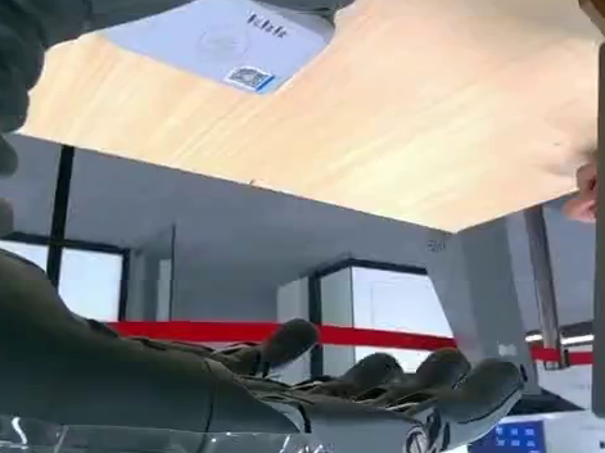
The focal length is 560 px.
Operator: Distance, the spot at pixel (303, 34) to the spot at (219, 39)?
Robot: 0.05 m
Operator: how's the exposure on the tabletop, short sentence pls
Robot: The tabletop is very bright and looks washed out in places.
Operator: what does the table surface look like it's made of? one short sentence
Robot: It looks like light wood or a wood-grain laminate.
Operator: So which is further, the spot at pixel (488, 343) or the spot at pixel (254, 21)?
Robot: the spot at pixel (488, 343)
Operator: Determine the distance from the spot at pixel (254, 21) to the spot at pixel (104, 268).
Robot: 2.79 m
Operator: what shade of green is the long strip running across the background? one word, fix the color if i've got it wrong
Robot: Red
